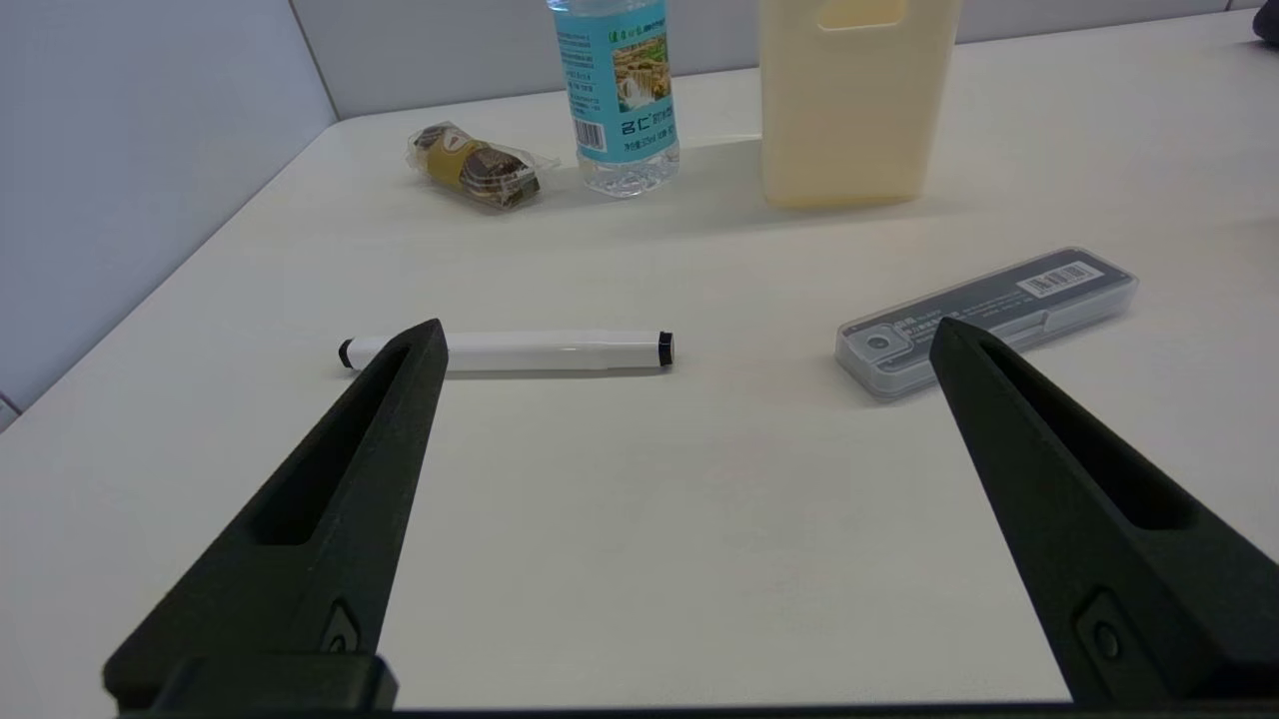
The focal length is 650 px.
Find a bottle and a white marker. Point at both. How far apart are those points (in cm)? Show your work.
Bottle: at (611, 31), depth ~ 34.7 cm
White marker: at (597, 351), depth ~ 27.5 cm
Gap in the image plane ~ 17.5 cm
Depth gap = 34.7 - 27.5 = 7.2 cm
Straight-line distance = sqrt(gap in the image plane**2 + depth gap**2) = sqrt(17.5**2 + 7.2**2) = 18.9 cm
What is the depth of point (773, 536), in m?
0.21
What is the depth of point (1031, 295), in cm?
26.3
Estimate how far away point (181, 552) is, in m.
0.23
